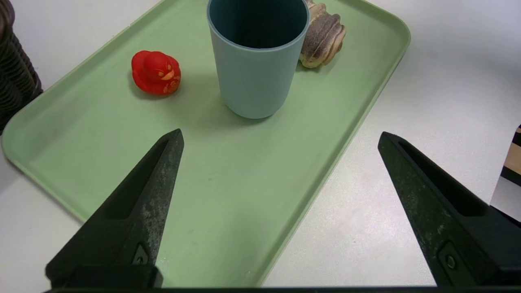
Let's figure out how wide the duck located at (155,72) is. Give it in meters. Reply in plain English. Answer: Approximately 0.047 meters.
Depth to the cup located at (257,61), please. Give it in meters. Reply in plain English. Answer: Around 0.176 meters.
